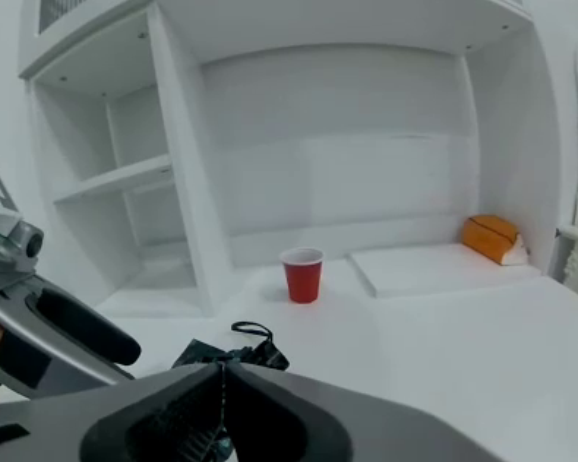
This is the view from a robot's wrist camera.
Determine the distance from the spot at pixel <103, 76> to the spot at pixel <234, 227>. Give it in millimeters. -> 478
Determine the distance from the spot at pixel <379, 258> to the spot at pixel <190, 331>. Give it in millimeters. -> 436
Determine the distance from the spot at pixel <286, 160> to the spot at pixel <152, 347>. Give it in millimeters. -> 484
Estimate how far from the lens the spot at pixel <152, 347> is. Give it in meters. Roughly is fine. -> 0.25
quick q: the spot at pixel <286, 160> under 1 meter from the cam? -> yes
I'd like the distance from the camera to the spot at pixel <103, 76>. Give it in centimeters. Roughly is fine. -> 32
